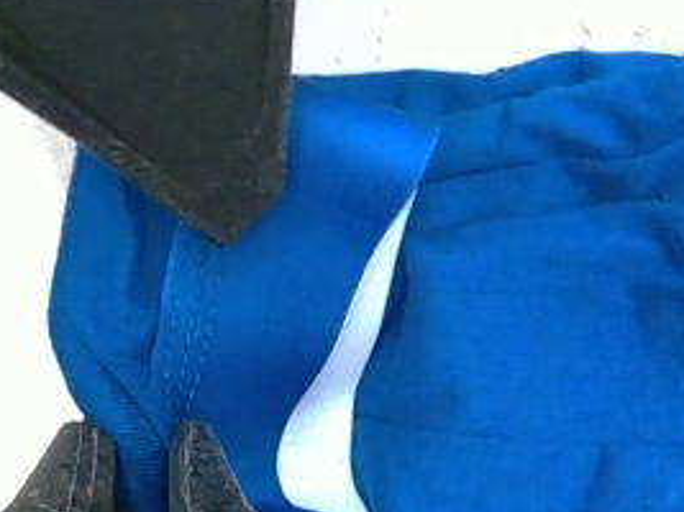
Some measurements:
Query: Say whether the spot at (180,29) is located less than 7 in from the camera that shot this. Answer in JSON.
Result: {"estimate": true}
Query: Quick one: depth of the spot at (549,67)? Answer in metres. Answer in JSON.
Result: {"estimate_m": 0.182}
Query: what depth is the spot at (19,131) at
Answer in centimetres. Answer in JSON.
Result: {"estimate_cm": 20.1}
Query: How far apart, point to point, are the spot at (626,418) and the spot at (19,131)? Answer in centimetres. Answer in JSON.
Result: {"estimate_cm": 12.8}
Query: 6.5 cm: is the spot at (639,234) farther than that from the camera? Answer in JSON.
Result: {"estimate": true}
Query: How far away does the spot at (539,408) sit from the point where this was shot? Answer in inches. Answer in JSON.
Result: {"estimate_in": 6.0}
